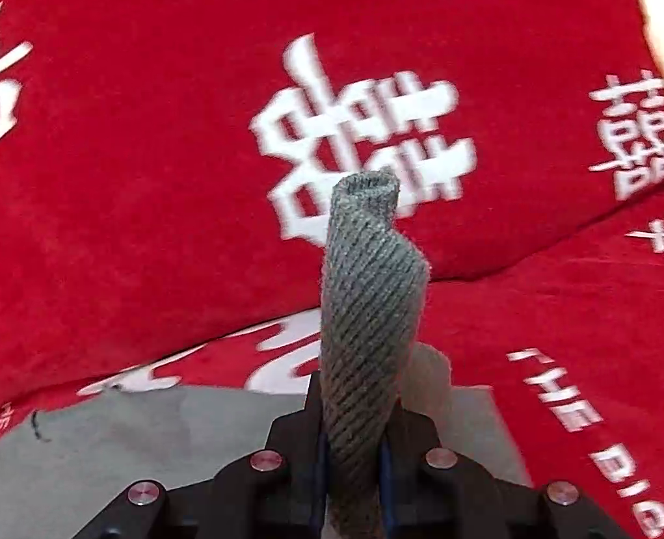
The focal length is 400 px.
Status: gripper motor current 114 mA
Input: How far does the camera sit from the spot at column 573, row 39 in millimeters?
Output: ~328 mm
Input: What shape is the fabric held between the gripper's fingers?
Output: A tall, rolled-up column
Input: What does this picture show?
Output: A black gripper holds a piece of grey knitted fabric upright in front of red cloth with white characters and lettering.
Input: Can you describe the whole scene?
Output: Red cloth printed with white Chinese-style characters and some English letters fills most of the view. A flat grey surface lies at the lower left and behind the gripper. At the bottom, a black two-sided gripper pinches a bunched piece of grey textured fabric.
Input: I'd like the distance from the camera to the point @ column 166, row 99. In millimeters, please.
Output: ~299 mm
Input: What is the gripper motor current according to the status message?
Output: The gripper motor current is 114 mA.
